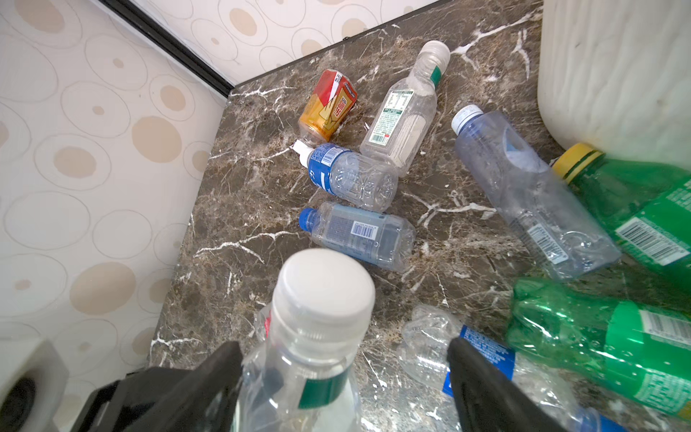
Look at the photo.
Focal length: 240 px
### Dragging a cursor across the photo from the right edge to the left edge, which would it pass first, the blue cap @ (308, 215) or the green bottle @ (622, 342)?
the green bottle

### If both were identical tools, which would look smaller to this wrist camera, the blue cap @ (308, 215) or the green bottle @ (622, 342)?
the blue cap

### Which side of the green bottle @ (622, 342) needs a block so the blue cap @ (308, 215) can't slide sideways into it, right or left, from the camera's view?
left

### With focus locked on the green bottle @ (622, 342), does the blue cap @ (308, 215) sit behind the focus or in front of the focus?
behind the focus

